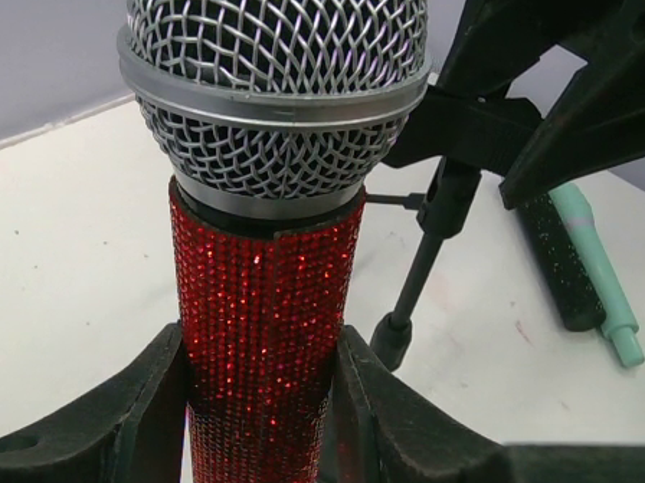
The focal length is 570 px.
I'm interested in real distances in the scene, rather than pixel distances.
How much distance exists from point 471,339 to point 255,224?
0.486 meters

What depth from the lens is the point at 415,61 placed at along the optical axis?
9.3cm

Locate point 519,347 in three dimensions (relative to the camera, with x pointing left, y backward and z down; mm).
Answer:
(-190, -553, 103)

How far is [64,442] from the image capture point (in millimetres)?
72

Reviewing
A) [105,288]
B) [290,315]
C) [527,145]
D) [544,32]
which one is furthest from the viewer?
[105,288]

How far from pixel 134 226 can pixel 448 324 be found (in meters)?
0.335

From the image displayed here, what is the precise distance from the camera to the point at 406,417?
0.086 m

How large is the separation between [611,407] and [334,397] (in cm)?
49.3

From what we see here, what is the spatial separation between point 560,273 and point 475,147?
1.305 feet

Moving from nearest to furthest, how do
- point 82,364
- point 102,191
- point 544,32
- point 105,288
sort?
point 544,32 → point 82,364 → point 105,288 → point 102,191

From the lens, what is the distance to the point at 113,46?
0.699m

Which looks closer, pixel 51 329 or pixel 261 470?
pixel 261 470

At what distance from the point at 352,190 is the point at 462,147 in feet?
0.516

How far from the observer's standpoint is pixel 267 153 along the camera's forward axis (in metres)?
0.087

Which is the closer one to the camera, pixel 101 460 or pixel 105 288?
pixel 101 460

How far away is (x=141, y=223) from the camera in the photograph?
58.6 centimetres

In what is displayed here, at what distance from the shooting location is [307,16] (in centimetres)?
7.9

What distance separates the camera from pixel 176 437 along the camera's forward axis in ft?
0.357

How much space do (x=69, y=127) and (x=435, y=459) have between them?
2.340 feet

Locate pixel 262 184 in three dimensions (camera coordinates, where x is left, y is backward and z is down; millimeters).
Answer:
(10, -92, -9)

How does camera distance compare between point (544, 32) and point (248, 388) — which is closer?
point (248, 388)

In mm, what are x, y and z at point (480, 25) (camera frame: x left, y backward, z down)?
(-69, -256, -95)

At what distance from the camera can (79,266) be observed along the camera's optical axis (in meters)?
0.533
